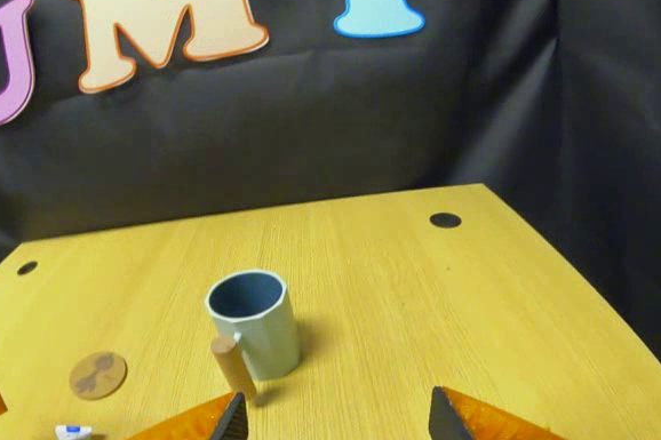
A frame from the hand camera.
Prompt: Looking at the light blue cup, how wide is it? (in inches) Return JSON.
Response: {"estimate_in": 2.7}

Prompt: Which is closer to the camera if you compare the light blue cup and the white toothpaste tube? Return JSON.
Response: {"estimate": "white toothpaste tube"}

